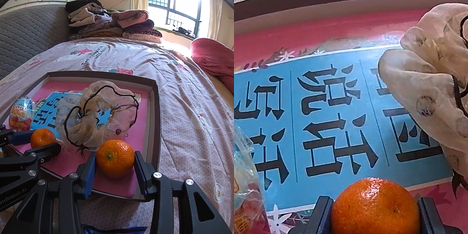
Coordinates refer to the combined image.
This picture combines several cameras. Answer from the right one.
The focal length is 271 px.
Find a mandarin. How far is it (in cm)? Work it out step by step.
Position in the image: (376, 222)
Endpoints: (330, 224), (420, 224)
Apparent span = 420 - 330 = 90 px
Physical span ≈ 3.5 cm
Depth = focal length × physical span / apparent span = 271 × 3.5 / 90 = 10.5 cm
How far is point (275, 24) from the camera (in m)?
0.210
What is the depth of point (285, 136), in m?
0.155
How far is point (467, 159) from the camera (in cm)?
12.2
